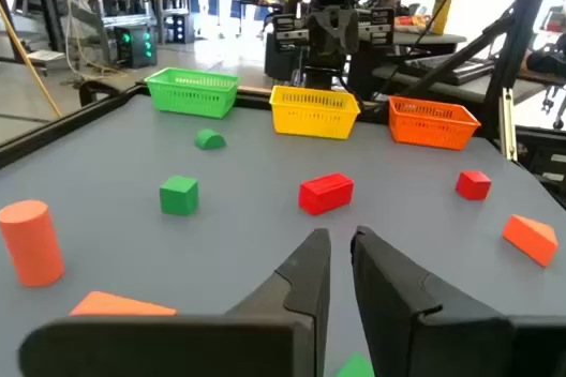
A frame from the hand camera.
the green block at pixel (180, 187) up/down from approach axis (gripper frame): down by 0.066 m
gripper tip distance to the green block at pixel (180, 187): 0.284 m
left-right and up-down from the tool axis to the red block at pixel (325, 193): right by 0.008 m and down by 0.082 m
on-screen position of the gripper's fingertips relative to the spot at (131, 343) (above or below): above
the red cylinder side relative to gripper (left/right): left
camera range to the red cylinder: 0.242 m
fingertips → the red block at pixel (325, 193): 0.276 m
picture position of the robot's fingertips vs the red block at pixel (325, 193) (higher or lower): lower
